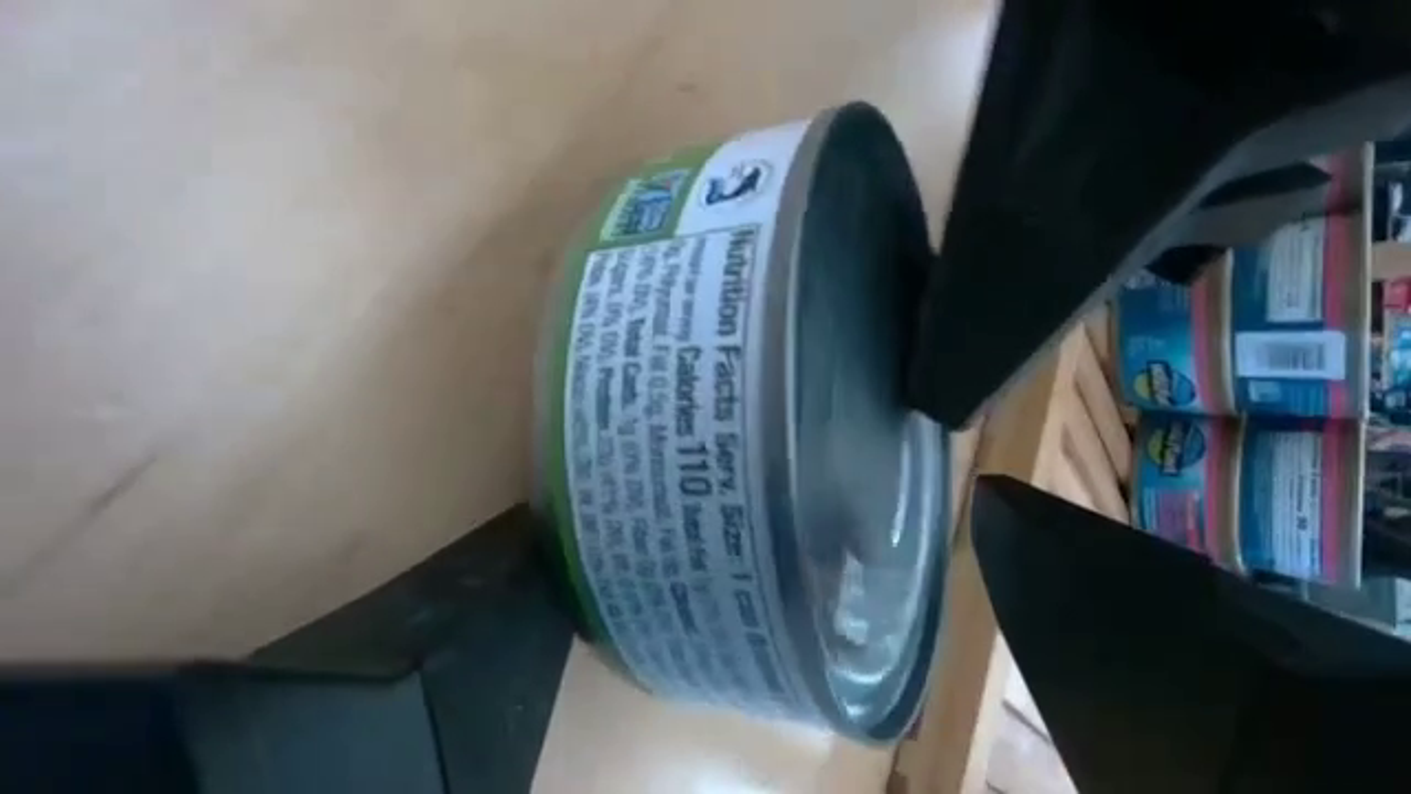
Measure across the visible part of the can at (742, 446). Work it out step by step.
Actual size ≈ 7.2 cm
Edges: (742, 135), (742, 709)
Size in pixels = 709 - 135 = 574 px
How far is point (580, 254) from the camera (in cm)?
9.2
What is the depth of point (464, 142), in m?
0.097
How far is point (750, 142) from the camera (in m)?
0.090
